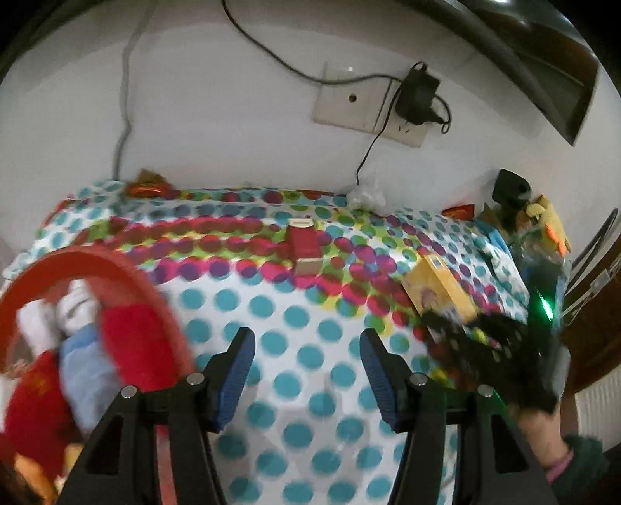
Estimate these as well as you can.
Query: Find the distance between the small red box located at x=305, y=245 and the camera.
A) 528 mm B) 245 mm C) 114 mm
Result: B) 245 mm
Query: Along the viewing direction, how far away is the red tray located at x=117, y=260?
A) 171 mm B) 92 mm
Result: A) 171 mm
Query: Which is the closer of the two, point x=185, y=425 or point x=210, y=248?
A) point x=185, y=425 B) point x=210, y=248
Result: A) point x=185, y=425
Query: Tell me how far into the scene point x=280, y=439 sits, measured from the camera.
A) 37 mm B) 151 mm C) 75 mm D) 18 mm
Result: B) 151 mm
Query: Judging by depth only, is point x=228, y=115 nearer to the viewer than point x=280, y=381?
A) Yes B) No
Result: B) No
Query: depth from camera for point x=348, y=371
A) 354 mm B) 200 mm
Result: B) 200 mm
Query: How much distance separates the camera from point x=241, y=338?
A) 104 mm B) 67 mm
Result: A) 104 mm
